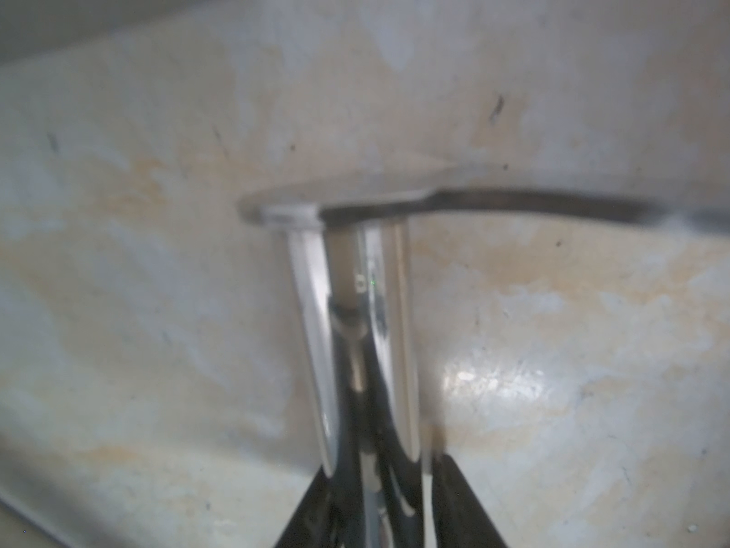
From the lens, point (600, 146) is about 0.062 m away.
The blade at (358, 189) is at a depth of 0.064 m.
The direct distance between the blade at (358, 189) and point (367, 527) works out to 0.080 m.
The 3D distance between point (272, 250) and point (688, 437) comes to 0.135 m.
From the lens, point (268, 244) is about 0.069 m away.
The depth of point (688, 437) is 0.090 m.
